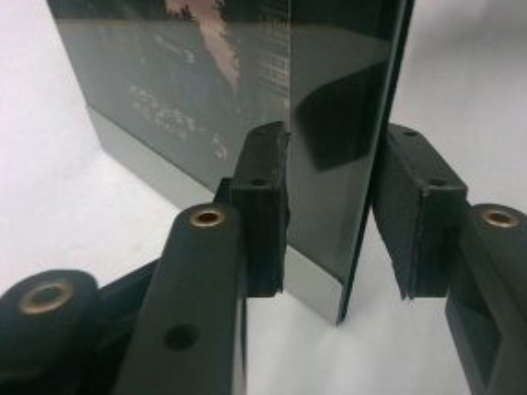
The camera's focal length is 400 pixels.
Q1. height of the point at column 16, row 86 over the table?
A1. Its height is 0.000 meters.

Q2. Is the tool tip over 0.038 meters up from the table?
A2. Yep.

